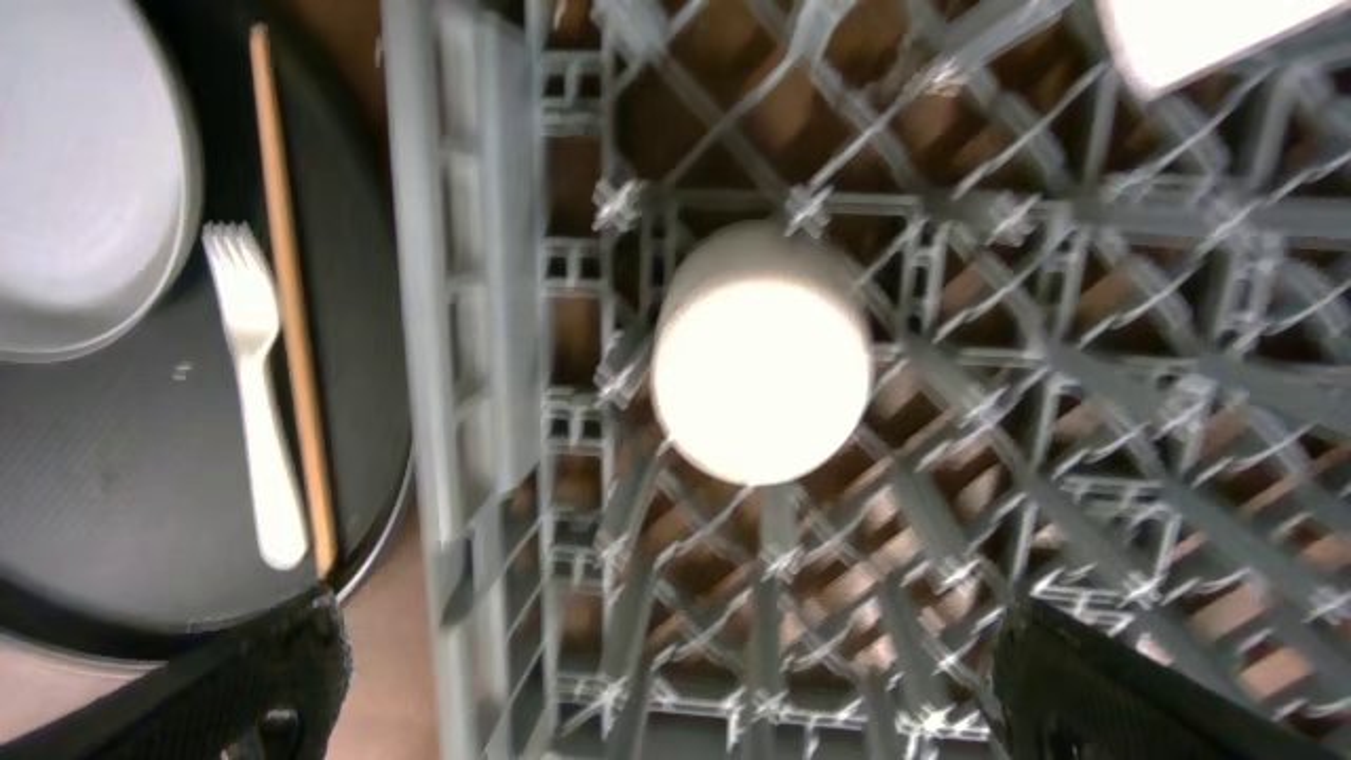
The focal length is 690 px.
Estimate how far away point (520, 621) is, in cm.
28.0
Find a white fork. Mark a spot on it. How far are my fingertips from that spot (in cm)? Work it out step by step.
Where the fingertips would meet: pixel (668, 629), depth ≈ 9.5 cm
White fork: pixel (245, 292), depth ≈ 30.3 cm
Forward = object depth − fingertip depth = 30.3 − 9.5 = 20.8 cm
Right of the fingertips ≈ -18.8 cm
Down from the fingertips ≈ -7.3 cm
Distance = √(forward² + right² + down²) = √(20.8² + (-18.8)² + (-7.3)²) = 29.0 cm
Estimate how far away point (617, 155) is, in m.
0.263
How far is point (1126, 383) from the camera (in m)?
0.262
